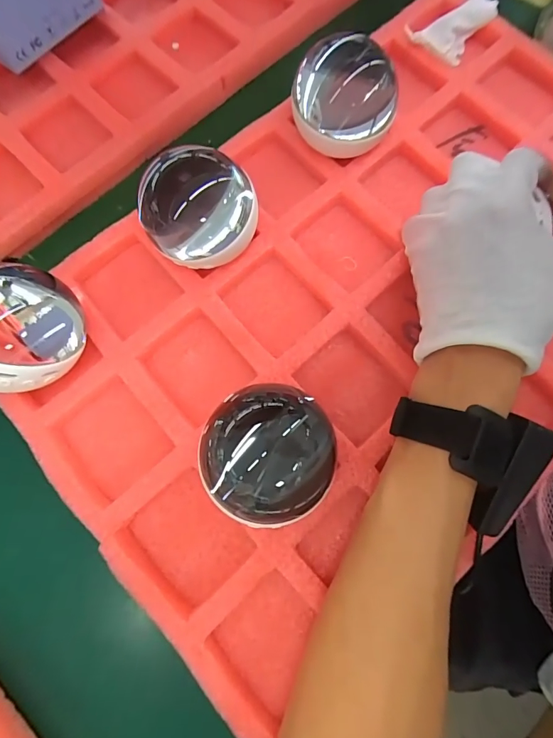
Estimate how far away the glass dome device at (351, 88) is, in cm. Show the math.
Edges: (345, 33), (344, 159)
Physical size ≈ 9.3 cm
Size in the image = √((345 − 344)² + (159 − 33)²) = 126 px
Focal length ≈ 410 px
Distance = focal length × physical size ÷ size in the image = 410 × 9.3 ÷ 126 = 30.3 cm
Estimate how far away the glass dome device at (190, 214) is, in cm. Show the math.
Edges: (196, 144), (196, 269)
Physical size ≈ 8.6 cm
Size in the image = 269 − 144 = 125 px
Distance = focal length × physical size ÷ size in the image = 410 × 8.6 ÷ 125 = 28.2 cm
